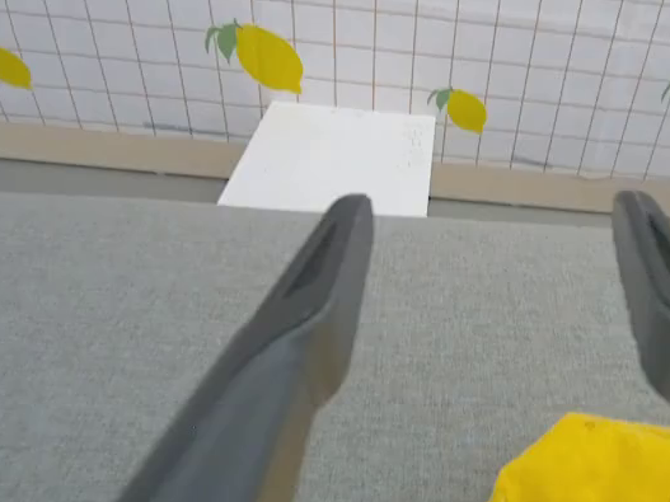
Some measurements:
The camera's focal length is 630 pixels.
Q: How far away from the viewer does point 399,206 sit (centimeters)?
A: 66 cm
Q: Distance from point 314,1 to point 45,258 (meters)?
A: 0.51 m
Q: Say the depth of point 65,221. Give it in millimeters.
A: 340 mm
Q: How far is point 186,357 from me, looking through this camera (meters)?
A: 0.27 m
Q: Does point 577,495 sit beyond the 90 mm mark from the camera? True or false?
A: true
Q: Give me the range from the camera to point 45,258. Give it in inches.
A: 13 in
